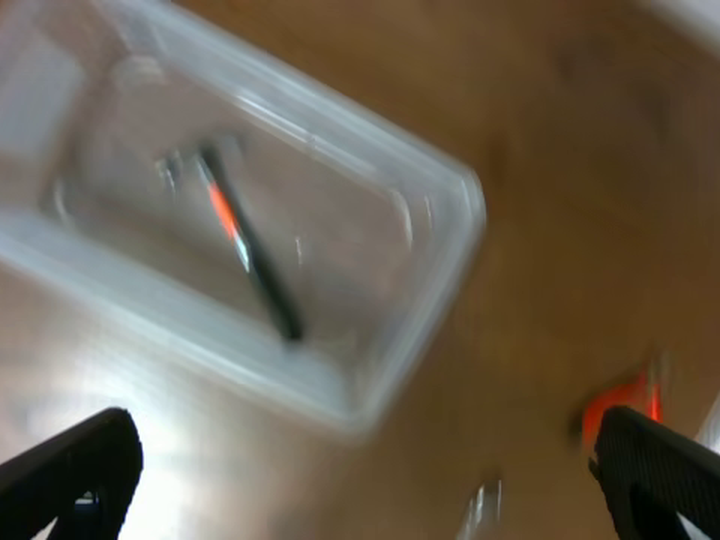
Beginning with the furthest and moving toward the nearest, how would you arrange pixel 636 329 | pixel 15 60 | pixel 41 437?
pixel 636 329, pixel 41 437, pixel 15 60

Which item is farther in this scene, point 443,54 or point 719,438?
point 719,438

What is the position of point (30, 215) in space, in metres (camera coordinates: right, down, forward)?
(-0.265, -0.044, 0.388)

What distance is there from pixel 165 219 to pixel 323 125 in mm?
151

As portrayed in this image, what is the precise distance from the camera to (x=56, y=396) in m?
0.40

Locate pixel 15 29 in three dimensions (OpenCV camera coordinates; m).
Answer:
(-0.207, -0.145, 0.288)

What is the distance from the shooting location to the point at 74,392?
0.40 metres

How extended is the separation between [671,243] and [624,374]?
0.12 m

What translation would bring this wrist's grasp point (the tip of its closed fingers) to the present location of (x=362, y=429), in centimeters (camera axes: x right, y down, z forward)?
(0.2, 10.2, 32.2)

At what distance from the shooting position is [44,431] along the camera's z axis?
1.298 feet

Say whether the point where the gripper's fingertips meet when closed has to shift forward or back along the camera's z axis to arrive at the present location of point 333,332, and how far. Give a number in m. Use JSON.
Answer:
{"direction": "forward", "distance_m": 0.318}

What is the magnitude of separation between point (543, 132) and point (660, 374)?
24.1 centimetres

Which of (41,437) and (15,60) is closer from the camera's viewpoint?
(15,60)

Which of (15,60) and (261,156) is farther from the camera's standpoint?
(261,156)

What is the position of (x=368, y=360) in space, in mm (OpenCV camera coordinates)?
(7, 77, 416)

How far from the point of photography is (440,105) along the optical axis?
0.41m

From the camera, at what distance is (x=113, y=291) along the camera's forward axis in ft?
1.30

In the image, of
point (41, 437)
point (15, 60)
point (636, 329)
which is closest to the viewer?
point (15, 60)

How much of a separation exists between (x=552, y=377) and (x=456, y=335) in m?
0.10

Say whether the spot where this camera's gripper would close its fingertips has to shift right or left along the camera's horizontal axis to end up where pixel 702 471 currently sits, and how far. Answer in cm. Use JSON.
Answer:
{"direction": "right", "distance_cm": 4.8}

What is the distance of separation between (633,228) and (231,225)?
1.151 ft

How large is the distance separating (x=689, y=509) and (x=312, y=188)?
1.194ft

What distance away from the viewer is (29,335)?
39.2 centimetres

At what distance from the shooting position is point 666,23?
42.7cm

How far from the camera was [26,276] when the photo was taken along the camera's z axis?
1.282 ft

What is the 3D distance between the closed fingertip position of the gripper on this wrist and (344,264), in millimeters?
319

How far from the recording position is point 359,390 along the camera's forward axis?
1.310 feet
